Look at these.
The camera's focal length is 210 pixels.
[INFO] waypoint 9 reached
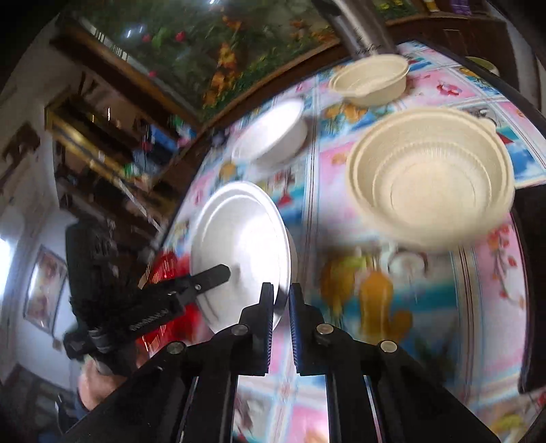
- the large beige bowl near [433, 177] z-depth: 15.5cm
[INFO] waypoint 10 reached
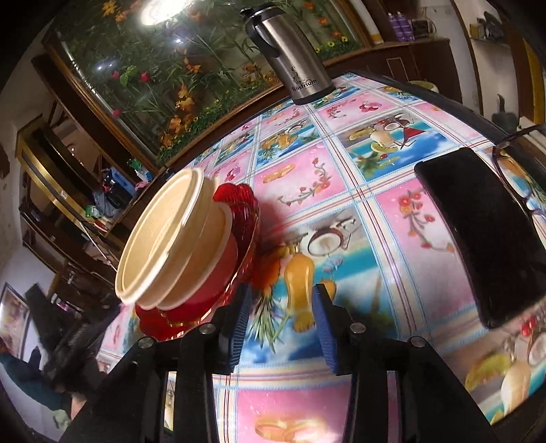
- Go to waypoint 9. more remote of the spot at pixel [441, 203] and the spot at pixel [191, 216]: the spot at pixel [191, 216]
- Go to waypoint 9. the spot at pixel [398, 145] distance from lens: 17.6cm
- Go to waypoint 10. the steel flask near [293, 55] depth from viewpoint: 37.1cm
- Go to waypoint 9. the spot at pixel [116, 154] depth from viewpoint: 170.0cm
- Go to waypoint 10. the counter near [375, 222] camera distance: 17.1cm
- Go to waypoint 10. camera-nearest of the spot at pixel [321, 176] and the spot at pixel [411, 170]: the spot at pixel [411, 170]
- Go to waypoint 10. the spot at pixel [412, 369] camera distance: 4.9cm
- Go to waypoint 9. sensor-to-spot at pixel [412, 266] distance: 13.9cm
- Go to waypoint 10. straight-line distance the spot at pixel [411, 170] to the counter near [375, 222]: 7.5cm
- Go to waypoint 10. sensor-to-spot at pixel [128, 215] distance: 153.1cm
